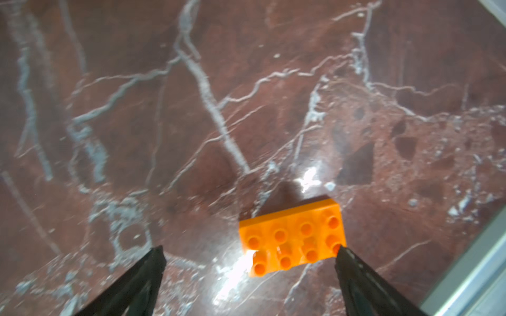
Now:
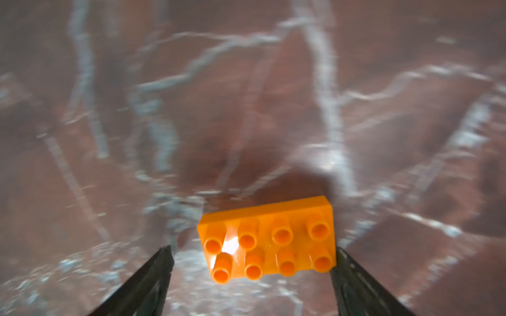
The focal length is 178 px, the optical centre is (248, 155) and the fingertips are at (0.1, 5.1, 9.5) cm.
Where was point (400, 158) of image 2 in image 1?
[274, 138]
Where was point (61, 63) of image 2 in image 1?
[12, 112]
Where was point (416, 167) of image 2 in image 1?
[286, 142]
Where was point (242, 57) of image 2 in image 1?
[145, 87]
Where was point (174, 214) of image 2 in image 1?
[114, 216]
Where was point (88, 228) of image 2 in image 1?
[40, 245]
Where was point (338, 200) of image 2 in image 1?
[240, 178]
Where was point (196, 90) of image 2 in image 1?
[116, 115]
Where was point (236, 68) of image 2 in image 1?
[143, 94]
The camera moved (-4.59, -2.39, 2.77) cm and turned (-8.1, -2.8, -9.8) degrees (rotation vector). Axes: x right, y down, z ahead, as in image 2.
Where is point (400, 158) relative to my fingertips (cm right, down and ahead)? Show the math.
Same point in image 1: (274, 138)
Lens distortion: small
Without the rotation = (274, 138) rotated by (8.1, 2.8, 9.8) degrees = (288, 118)
Parallax in x = 288 - 400 = -112 px
Pixels from centre = 288 - 248 = 40 px
Depth = (focal length * move right - pixels from centre * move ahead) / parallax = (178 * (-4.59) - 40 * 2.77) / (-112) = (-817.02 - 110.8) / (-112) = -927.82 / (-112) = 8.3 cm
Right of the camera = (x - centre x) * depth / focal length = (400 - 248) * 8.3 / 178 = 7.1 cm
Down from the camera = (y - centre y) * depth / focal length = (158 - 155) * 8.3 / 178 = 0.1 cm
Offset = (right, down, depth) - fingertips = (7.1, 0.1, 8.3) - (0.1, 5.1, 9.5) = (7.0, -5.0, -1.2) cm
Between the fingers? no
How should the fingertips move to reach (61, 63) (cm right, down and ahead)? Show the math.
Same point in image 1: (12, 112)
Lens distortion: small
Without the rotation = (12, 112) rotated by (8.1, 2.8, 9.8) degrees = (34, 48)
Parallax in x = 34 - 61 = -27 px
Pixels from centre = 34 - 248 = -214 px
Depth = (focal length * move right - pixels from centre * move ahead) / parallax = (178 * (-4.59) - (-214) * 2.77) / (-27) = (-817.02 - (-592.78)) / (-27) = -224.24 / (-27) = 8.3 cm
Right of the camera ~ -8.8 cm
Down from the camera ~ -4.0 cm
Offset = (right, down, depth) - fingertips = (-8.8, -4.0, 8.3) - (0.1, 5.1, 9.5) = (-8.9, -9.1, -1.2) cm
Between the fingers? no
